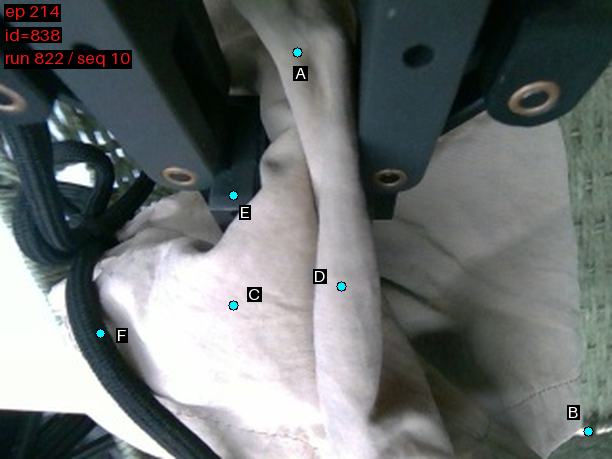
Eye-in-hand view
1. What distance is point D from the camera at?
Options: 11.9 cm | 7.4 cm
7.4 cm
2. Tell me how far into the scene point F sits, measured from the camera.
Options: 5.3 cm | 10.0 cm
10.0 cm
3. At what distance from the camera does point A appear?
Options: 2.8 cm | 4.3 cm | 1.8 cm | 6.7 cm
6.7 cm
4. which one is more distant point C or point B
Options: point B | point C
point B
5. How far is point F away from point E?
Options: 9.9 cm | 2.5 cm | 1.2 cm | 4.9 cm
4.9 cm
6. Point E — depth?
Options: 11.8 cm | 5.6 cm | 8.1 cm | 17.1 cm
8.1 cm
